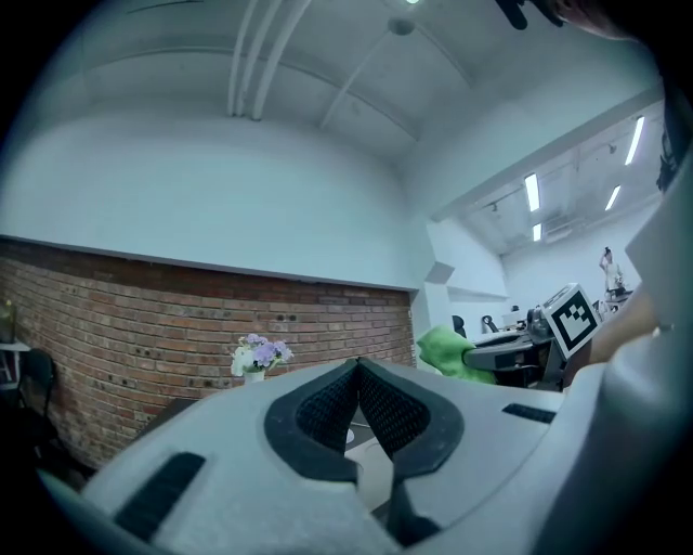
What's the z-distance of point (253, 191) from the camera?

0.831 m

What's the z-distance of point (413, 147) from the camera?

1.611 m

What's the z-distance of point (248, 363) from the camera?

0.429 m

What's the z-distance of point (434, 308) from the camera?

1.342 m

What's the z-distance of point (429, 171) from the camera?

1.446 m

